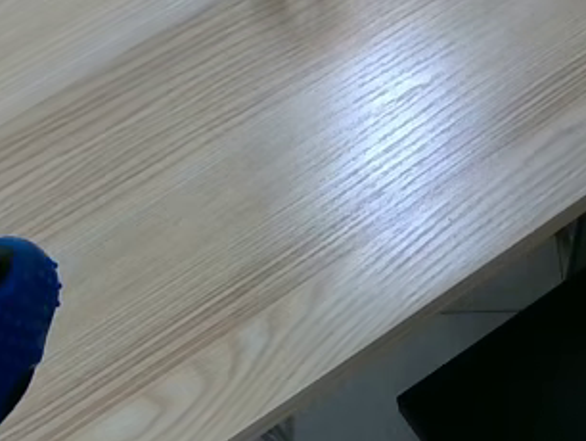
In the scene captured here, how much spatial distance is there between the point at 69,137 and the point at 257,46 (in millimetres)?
101

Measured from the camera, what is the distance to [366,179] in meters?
0.323

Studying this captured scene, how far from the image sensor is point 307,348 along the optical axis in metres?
0.290

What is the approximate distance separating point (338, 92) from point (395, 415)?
0.715 m

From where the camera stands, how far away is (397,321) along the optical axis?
289 mm

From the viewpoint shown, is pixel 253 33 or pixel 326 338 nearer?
pixel 326 338

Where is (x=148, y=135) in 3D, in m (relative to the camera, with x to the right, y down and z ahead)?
(-0.068, -0.040, 0.356)

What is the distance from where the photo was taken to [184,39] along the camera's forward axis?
1.253ft

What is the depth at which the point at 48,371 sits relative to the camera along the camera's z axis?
30.3cm

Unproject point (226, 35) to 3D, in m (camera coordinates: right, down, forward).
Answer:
(-0.033, -0.092, 0.378)

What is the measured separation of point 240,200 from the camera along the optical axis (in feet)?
1.079

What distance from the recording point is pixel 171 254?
32.2cm

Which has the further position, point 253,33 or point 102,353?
point 253,33

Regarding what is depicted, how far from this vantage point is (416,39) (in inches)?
14.00

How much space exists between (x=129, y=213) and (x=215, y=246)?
0.045m

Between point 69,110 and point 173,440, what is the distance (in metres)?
0.176

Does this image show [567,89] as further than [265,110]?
No
